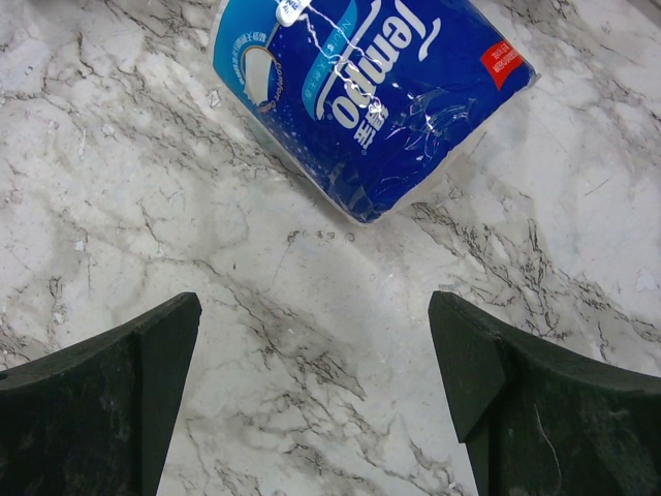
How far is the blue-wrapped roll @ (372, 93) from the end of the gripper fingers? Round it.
About 8 centimetres.
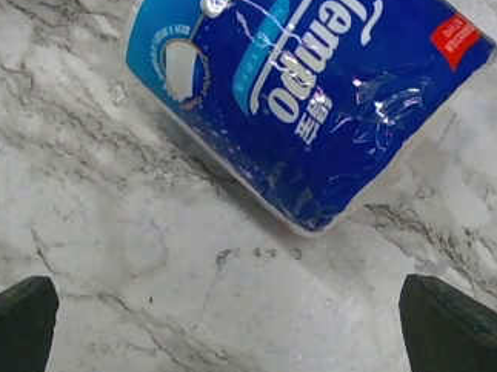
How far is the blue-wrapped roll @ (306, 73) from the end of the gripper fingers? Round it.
About 9 centimetres.
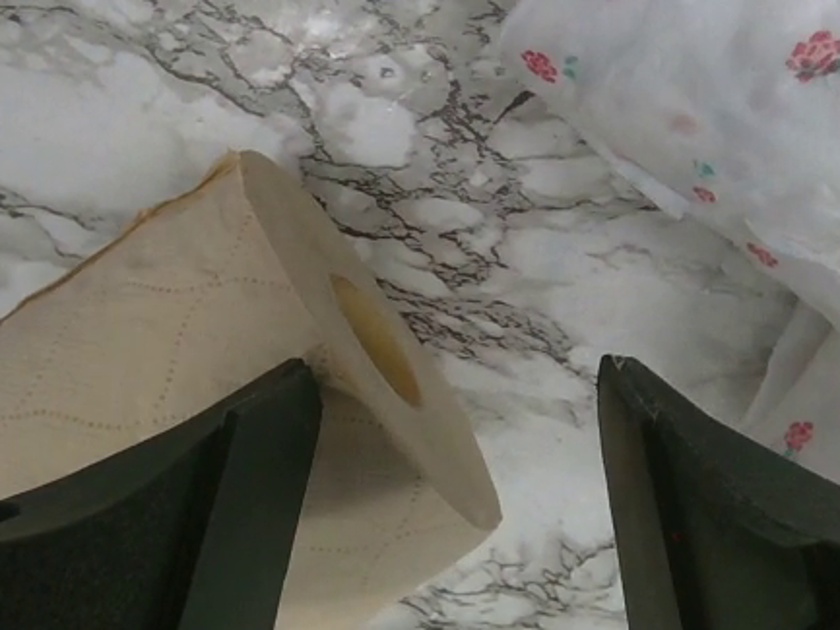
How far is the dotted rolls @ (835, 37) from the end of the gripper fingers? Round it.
About 9 centimetres.
